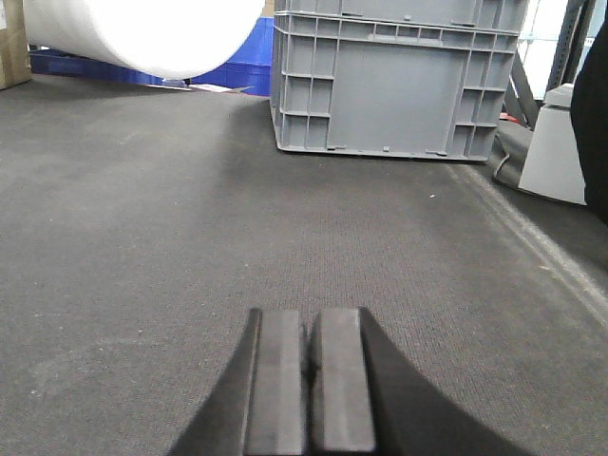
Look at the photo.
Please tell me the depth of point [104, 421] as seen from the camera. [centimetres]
27.8 centimetres
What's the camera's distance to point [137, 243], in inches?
19.0 inches
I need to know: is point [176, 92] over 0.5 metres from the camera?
yes
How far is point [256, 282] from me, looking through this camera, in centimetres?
43.4 centimetres
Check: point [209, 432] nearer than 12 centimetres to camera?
yes
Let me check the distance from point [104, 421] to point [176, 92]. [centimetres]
113.5 centimetres
